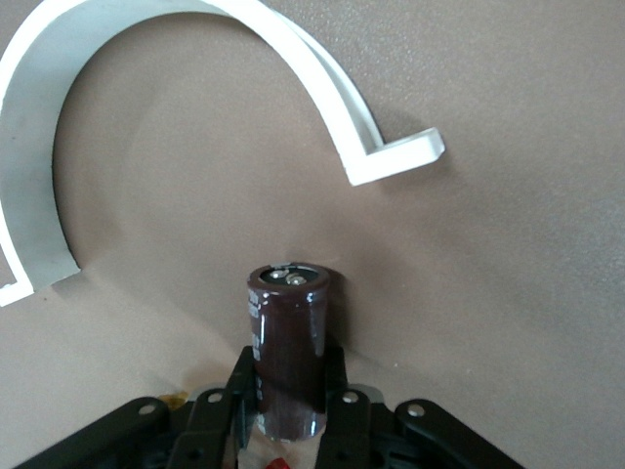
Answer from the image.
The camera is separated from the upright dark-brown cylindrical capacitor at x=287, y=345 by 13.0 centimetres.
The camera is separated from the white curved bracket at x=264, y=21 by 10.6 centimetres.
The real-world width of the upright dark-brown cylindrical capacitor at x=287, y=345 is close to 2.6 centimetres.
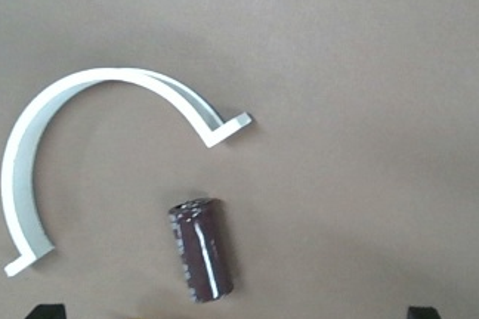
The camera is separated from the capacitor at x=201, y=251 by 36.5 centimetres.
The real-world width of the capacitor at x=201, y=251 is close to 2.9 centimetres.
